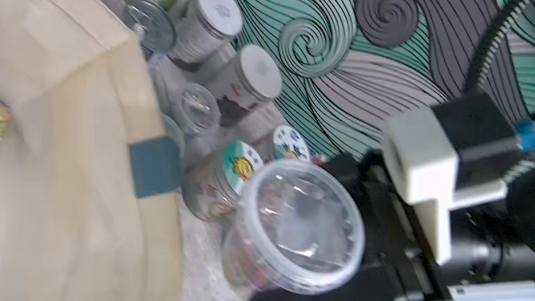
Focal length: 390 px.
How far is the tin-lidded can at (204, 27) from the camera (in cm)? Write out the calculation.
True size ≈ 7.4 cm
Endpoints: (183, 17), (229, 41)
Size in pixels = √((229 - 183)² + (41 - 17)²) = 52 px
Depth = focal length × true size / size in pixels = 390 × 7.4 / 52 = 55.5 cm
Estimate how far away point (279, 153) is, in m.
0.54
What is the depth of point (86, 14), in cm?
26.1
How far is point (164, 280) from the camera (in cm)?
25.3
